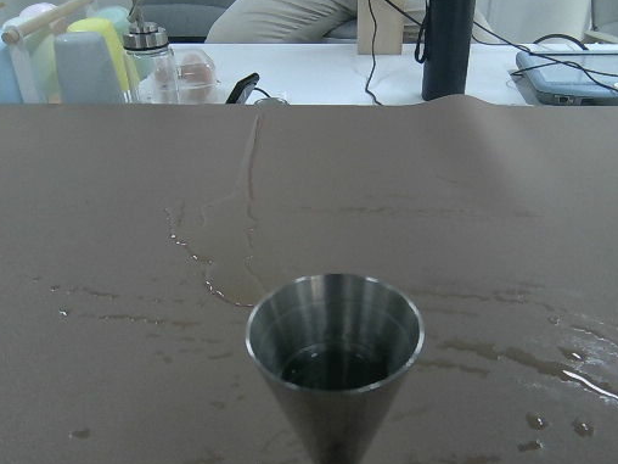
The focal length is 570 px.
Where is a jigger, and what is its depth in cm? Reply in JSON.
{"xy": [335, 340], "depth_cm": 17.4}
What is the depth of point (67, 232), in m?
0.41
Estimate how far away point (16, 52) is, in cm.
64.3
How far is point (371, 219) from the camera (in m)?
0.42
